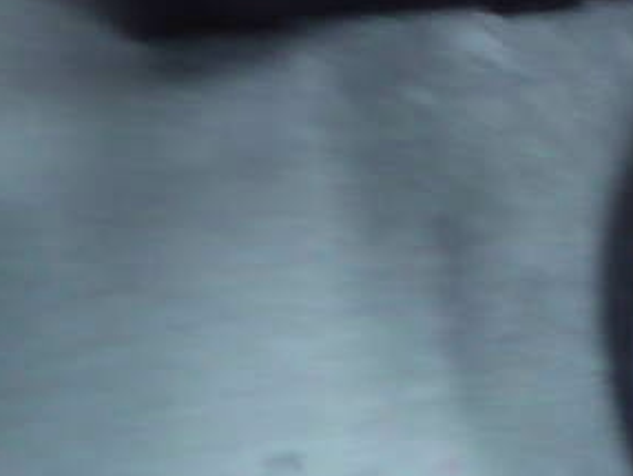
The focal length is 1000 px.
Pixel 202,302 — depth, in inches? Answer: About 10.2 in.
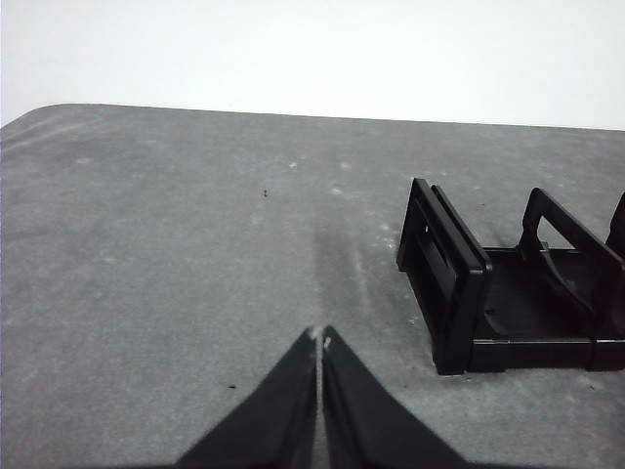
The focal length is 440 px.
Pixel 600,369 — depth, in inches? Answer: About 11.3 in.
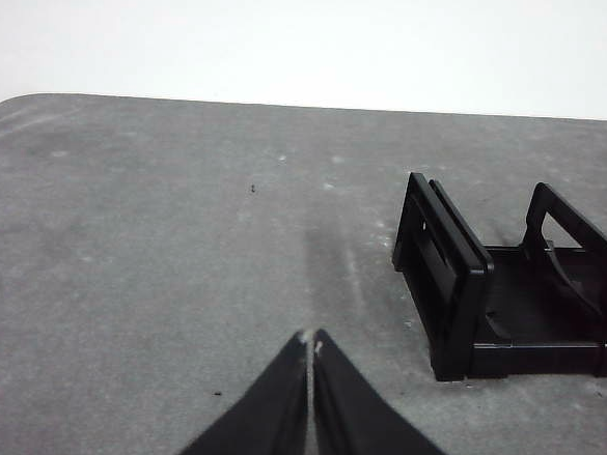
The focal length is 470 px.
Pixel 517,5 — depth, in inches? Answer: About 26.3 in.
